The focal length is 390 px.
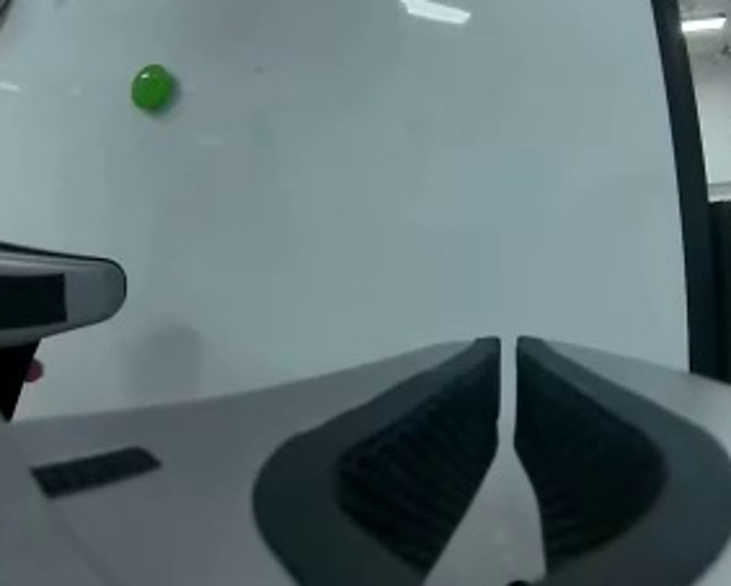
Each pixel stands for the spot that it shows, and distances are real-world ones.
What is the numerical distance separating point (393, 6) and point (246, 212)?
15.3 cm

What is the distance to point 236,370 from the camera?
0.829 ft

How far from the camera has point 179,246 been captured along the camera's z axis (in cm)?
25.1

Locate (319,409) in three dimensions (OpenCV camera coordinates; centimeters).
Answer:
(-1.0, 2.3, 8.5)

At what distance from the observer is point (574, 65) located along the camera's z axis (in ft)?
0.575

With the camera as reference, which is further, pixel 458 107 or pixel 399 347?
pixel 399 347

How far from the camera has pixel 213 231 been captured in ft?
0.801

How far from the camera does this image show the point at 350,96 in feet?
0.695

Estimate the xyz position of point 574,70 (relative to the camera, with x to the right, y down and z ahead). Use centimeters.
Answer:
(11.7, -12.4, 17.6)

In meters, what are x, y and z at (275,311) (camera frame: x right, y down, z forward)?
(-0.051, 0.011, 0.241)

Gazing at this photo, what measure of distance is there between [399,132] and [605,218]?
0.421 feet

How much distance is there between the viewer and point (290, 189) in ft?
0.749

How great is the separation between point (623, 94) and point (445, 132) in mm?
112

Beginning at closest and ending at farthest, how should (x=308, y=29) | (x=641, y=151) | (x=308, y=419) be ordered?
1. (x=308, y=419)
2. (x=641, y=151)
3. (x=308, y=29)

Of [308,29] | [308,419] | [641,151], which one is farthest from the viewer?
[308,29]

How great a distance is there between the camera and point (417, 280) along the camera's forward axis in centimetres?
21.8

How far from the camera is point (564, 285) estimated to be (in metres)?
0.199

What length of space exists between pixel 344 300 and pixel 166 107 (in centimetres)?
17.1

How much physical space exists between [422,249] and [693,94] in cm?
19.4

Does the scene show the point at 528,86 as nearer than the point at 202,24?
Yes

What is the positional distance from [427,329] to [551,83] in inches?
6.21

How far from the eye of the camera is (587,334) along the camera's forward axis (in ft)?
0.658
